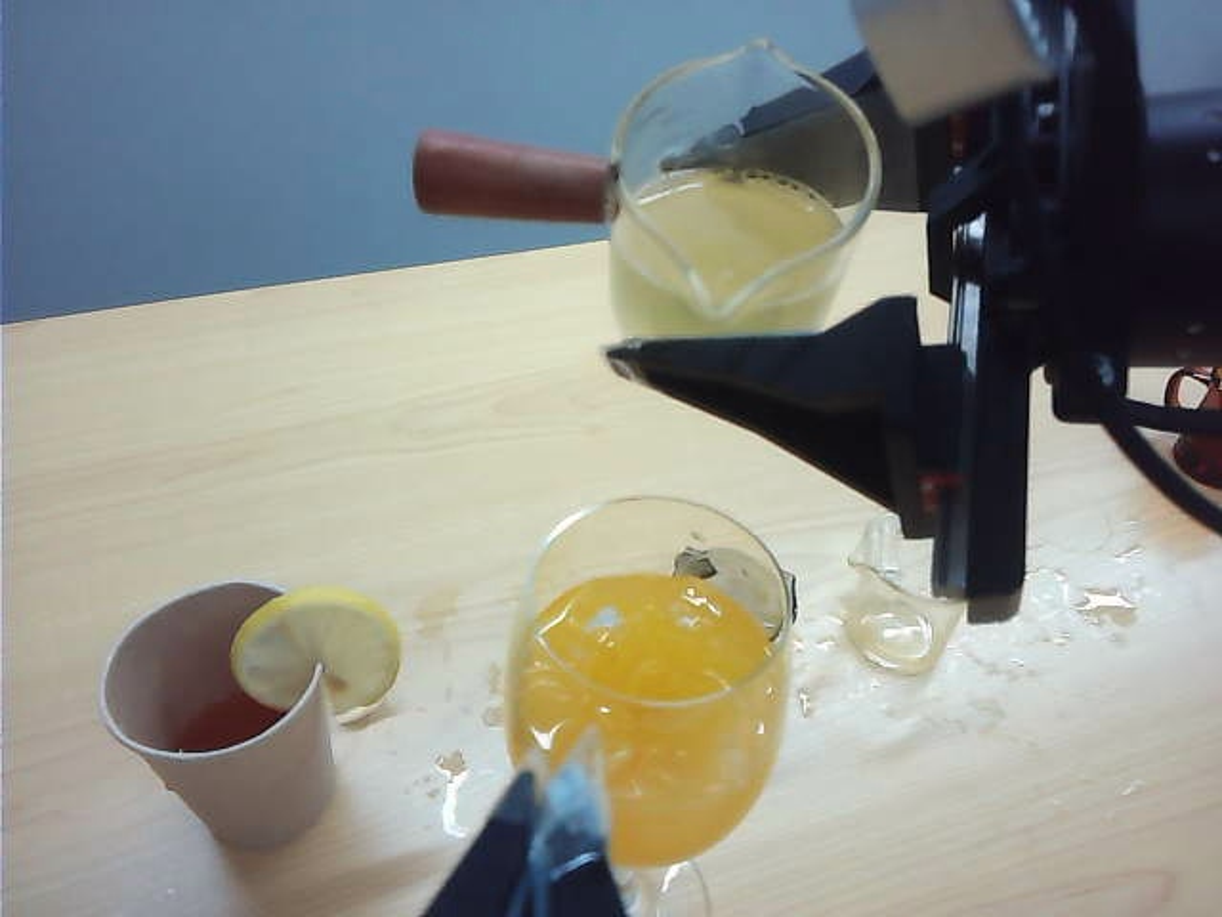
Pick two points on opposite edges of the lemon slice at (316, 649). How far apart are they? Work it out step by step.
Actual size: about 5.9 cm
Edges: (235, 635), (400, 664)
Size in pixels = sqrt((400 - 235)^2 + (664 - 635)^2) = 168 px
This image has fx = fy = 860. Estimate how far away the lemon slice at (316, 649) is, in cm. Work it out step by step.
Distance from the camera = focal length * actual size / size in pixels = 860 * 5.9 / 168 = 30.2 cm
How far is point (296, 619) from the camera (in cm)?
30.8
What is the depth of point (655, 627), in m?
0.24
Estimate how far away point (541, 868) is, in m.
0.08
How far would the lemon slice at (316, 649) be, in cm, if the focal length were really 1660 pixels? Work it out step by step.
Distance from the camera = focal length * actual size / size in pixels = 1660 * 5.9 / 168 = 58.3 cm
